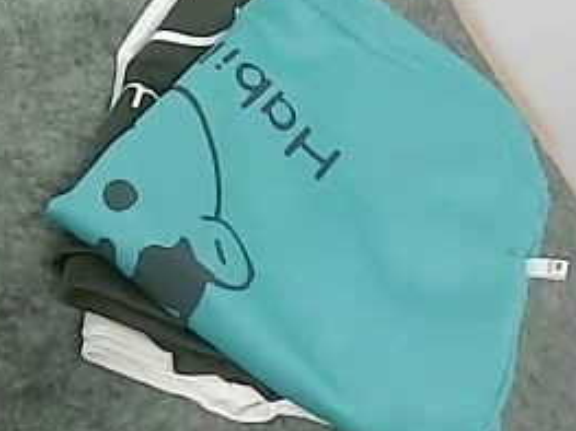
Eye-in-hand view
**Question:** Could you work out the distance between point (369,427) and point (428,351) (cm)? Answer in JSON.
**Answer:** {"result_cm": 3.3}

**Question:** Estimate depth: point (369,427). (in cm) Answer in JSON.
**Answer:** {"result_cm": 29.4}

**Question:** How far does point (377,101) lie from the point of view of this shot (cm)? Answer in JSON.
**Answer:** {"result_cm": 35.0}

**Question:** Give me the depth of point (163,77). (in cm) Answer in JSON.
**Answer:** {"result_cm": 34.2}

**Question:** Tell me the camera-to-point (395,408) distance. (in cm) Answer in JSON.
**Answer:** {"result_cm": 29.7}

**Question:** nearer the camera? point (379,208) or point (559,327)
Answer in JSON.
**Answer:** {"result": "point (379,208)"}

